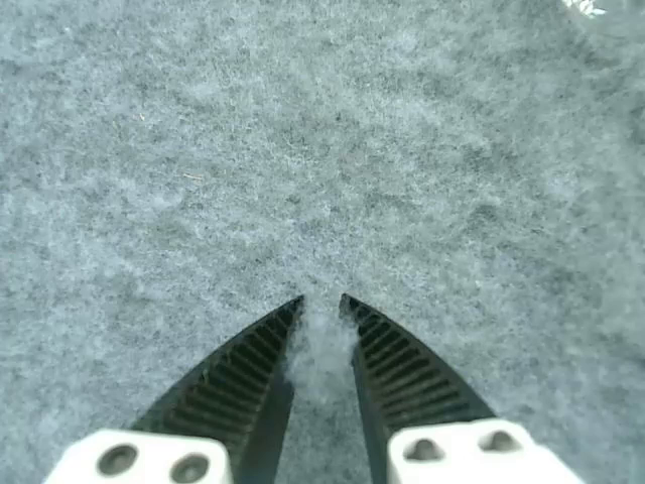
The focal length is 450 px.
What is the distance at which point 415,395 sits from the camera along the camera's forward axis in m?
0.092

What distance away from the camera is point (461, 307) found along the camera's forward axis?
132mm

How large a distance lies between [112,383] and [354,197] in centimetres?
9.0

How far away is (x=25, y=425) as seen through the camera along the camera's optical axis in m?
0.134

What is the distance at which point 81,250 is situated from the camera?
0.452 ft

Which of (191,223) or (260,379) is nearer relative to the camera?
(260,379)

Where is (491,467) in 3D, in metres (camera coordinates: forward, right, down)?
(0.071, 0.026, 0.035)

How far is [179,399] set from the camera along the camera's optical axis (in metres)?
0.089

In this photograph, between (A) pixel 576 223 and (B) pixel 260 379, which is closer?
(B) pixel 260 379

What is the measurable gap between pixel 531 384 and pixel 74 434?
13.3 centimetres

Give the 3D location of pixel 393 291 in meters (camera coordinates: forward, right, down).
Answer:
(0.133, 0.021, 0.015)

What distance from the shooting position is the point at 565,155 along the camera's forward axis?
13.5 cm

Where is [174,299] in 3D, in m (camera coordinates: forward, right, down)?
(0.135, -0.044, 0.018)

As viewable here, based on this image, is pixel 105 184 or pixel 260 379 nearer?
pixel 260 379

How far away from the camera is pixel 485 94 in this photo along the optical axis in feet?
0.452

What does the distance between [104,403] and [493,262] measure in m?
0.121

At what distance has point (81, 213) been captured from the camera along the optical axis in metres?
0.139

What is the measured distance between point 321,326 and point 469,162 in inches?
2.56

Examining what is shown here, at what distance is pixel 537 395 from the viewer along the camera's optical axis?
0.426 feet

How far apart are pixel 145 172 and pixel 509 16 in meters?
0.121
